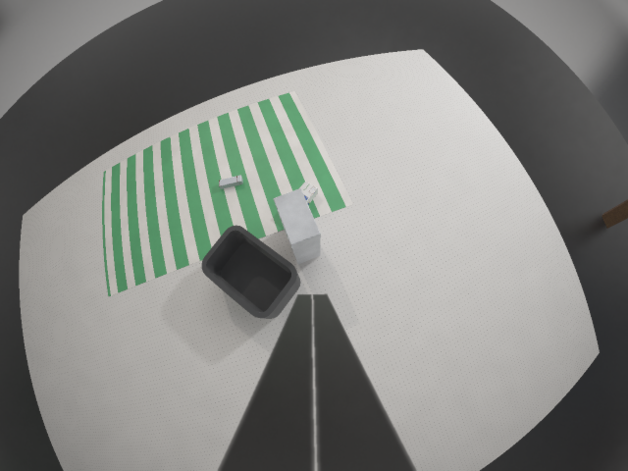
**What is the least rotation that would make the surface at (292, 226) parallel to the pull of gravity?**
approx. 90°

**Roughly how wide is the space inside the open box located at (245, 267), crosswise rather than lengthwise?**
approx. 0.084 m

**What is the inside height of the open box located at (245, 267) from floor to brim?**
approx. 0.071 m

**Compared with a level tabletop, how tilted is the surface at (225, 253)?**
approx. 90°

